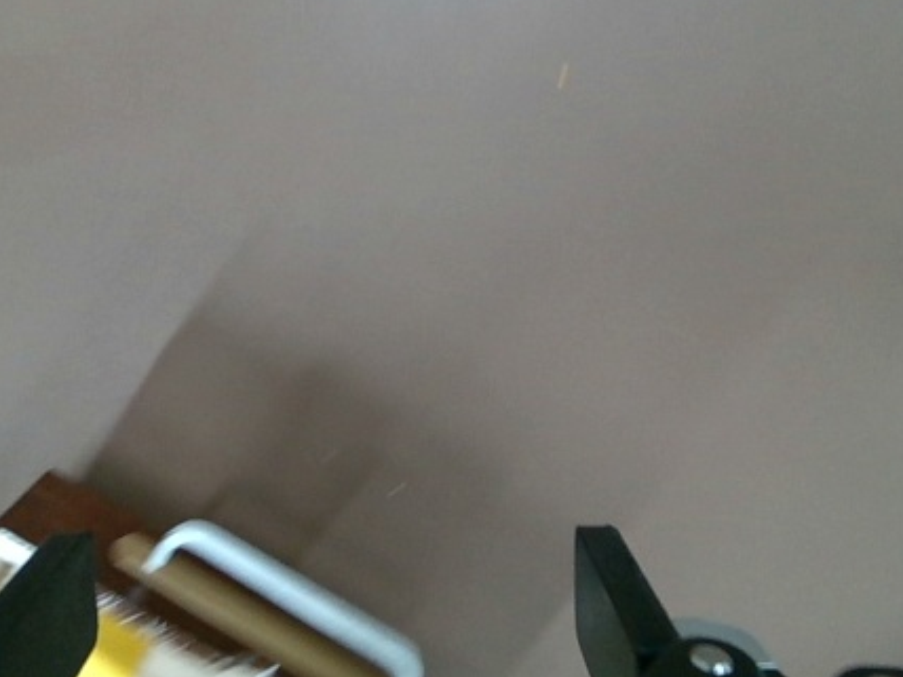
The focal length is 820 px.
What's the left-right separation from the fingertips to the white handle at (283, 587) (millimetres)?
47 millimetres left
Gripper vs the white handle at (283, 587) in the camera picture: move up or move down to point straight at it?
Down
